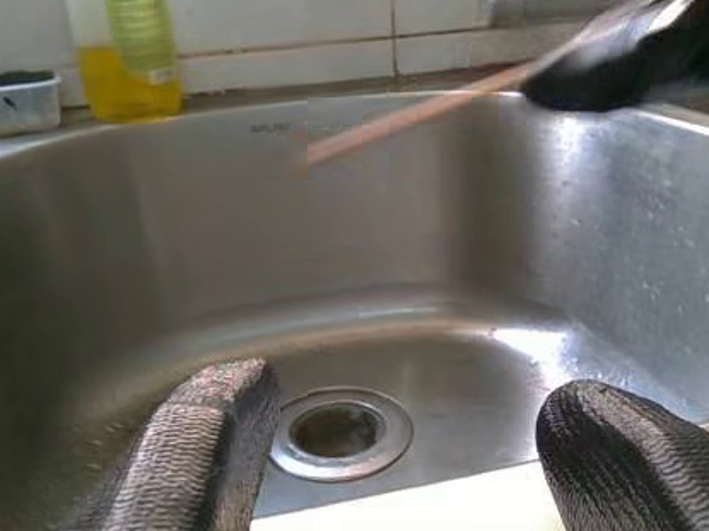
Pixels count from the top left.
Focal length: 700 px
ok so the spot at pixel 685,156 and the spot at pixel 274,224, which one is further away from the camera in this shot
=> the spot at pixel 274,224
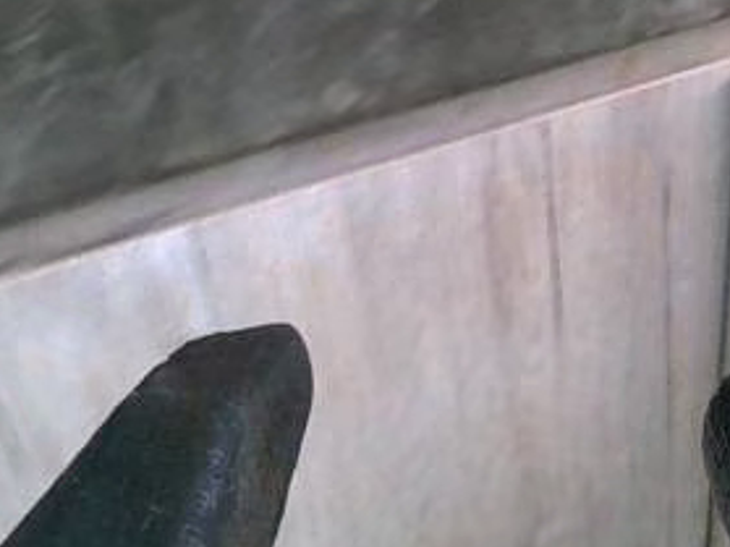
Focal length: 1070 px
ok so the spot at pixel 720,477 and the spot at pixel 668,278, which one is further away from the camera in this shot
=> the spot at pixel 668,278
